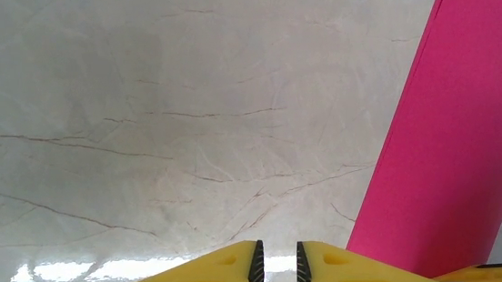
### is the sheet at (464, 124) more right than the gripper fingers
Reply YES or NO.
YES

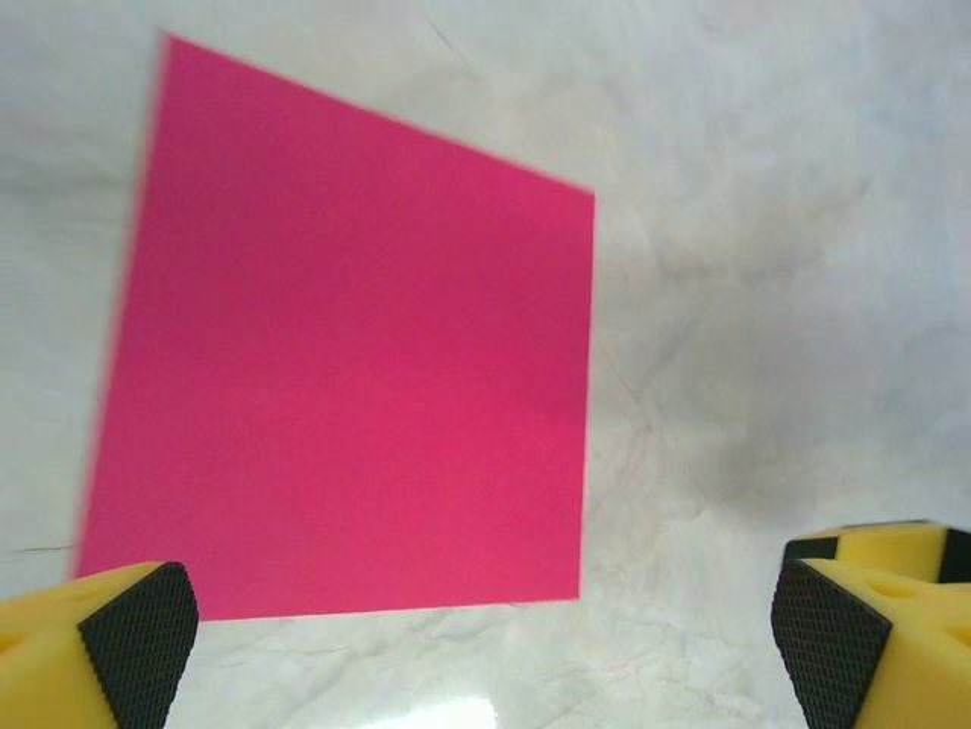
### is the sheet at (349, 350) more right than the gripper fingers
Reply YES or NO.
NO

